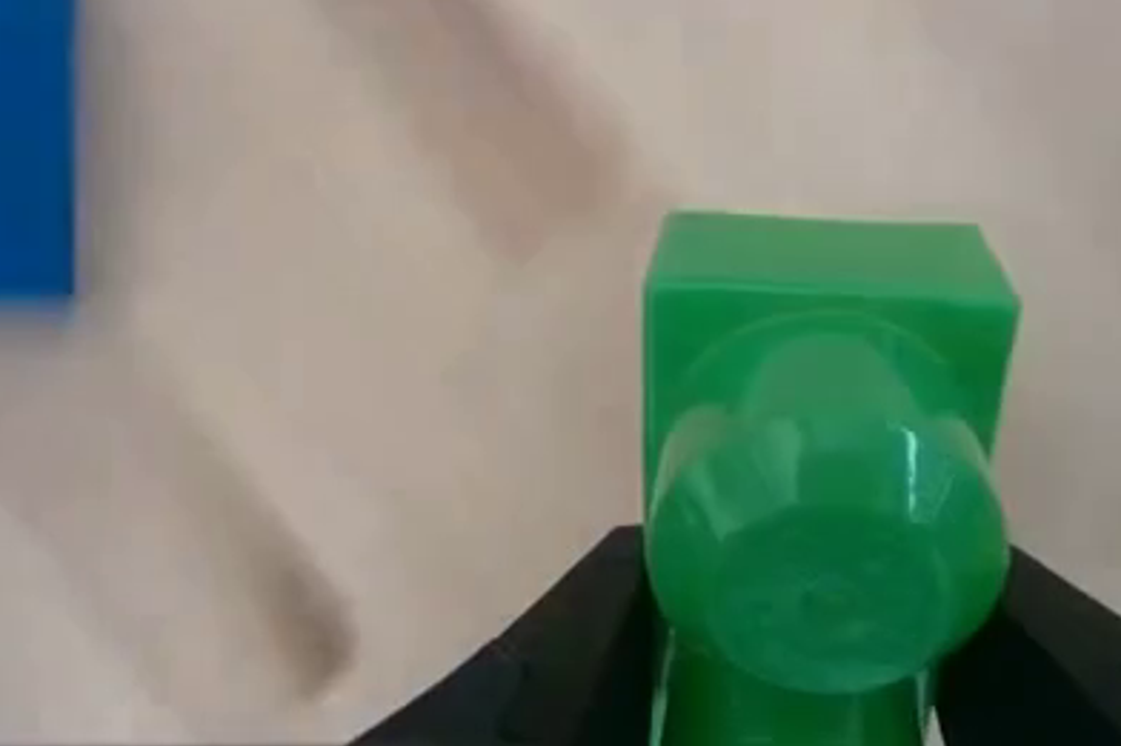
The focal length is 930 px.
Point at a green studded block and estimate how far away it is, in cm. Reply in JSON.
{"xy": [822, 458], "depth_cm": 6.5}
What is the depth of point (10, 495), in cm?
18.5
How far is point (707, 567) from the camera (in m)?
0.07
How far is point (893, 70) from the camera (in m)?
0.14
